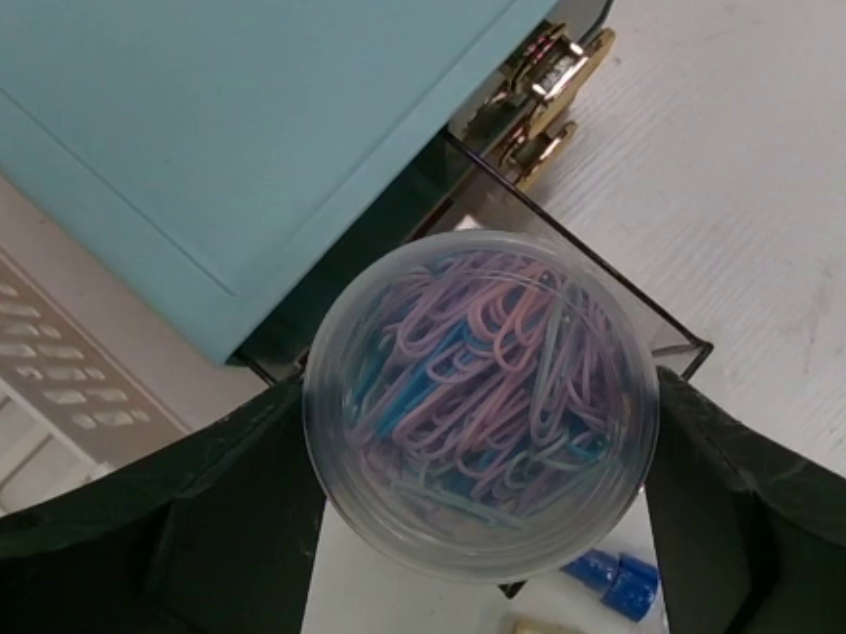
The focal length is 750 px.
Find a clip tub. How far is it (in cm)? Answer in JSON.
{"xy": [479, 394], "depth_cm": 12.8}
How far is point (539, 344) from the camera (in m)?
0.13
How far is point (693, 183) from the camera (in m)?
0.34
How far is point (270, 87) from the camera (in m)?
0.18
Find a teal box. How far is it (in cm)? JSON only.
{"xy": [220, 39], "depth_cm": 18.3}
